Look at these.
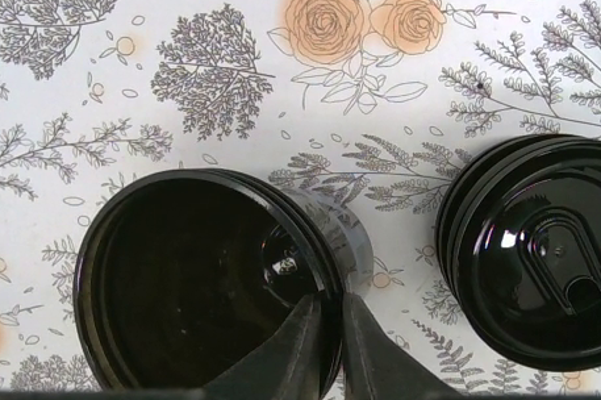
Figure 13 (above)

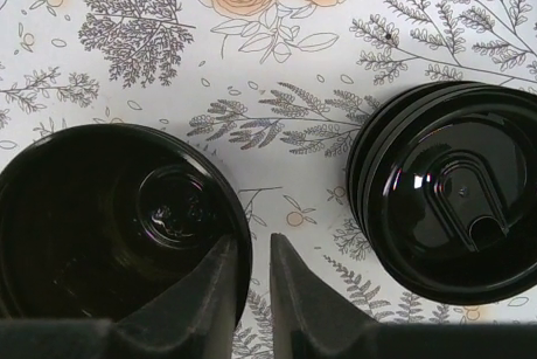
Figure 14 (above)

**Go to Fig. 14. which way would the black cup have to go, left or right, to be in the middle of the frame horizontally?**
right

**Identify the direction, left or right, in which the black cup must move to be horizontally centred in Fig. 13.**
left

